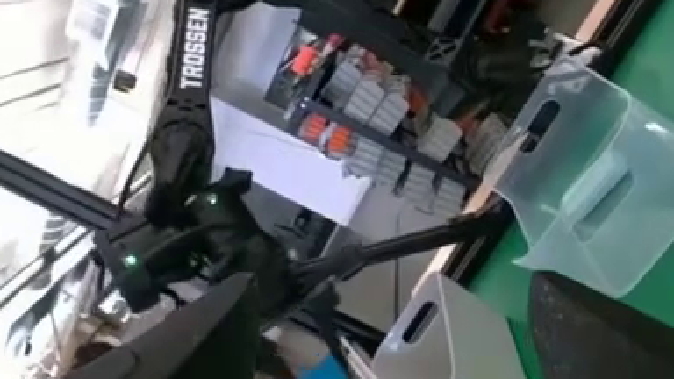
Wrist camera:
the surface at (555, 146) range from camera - 54.9 cm
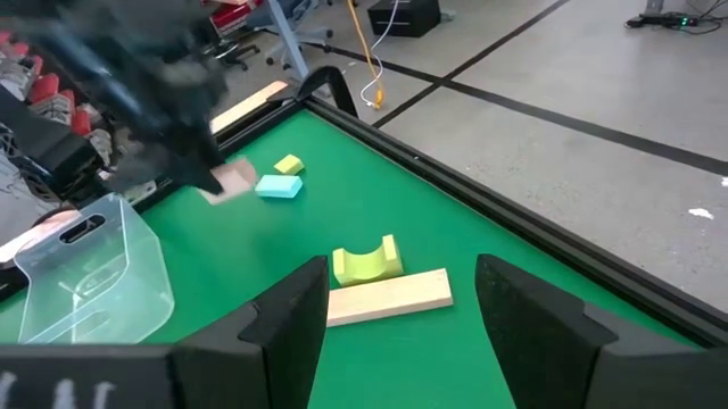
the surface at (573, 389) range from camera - 6.2 cm
